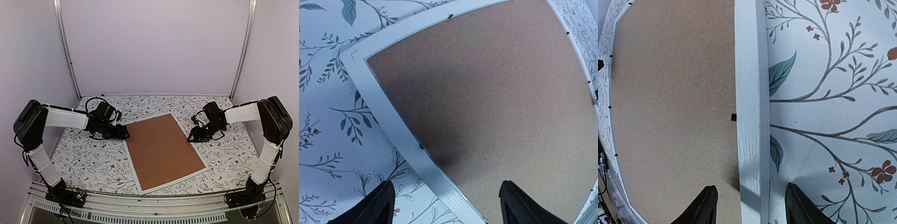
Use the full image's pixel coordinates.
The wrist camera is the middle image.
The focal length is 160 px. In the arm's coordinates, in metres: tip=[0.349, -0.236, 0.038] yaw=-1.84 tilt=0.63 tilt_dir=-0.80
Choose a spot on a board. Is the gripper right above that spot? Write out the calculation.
Board: at (494, 93)
Spot straight below the gripper: (436, 178)
Offset right in the picture ≈ 0.057 m
Offset up in the picture ≈ 0.071 m
Picture right, in the arm's axes = (cos(yaw), sin(yaw)) = (cos(-1.84), sin(-1.84)) = (-0.266, -0.964)
Picture up, in the arm's axes = (-sin(yaw), cos(yaw)) = (0.964, -0.266)
Move = offset right × picture right + offset up × picture up = 0.057 × (-0.266, -0.964) + 0.071 × (0.964, -0.266) = (0.053, -0.074) m
New position = tip + move = (0.349, -0.236) + (0.053, -0.074) = (0.402, -0.310) m
Length of the move = √(0.053² + (-0.074)²) = 0.091 m
Lined up (within 0.02 m)? 0.091 ≥ 0.02, so no
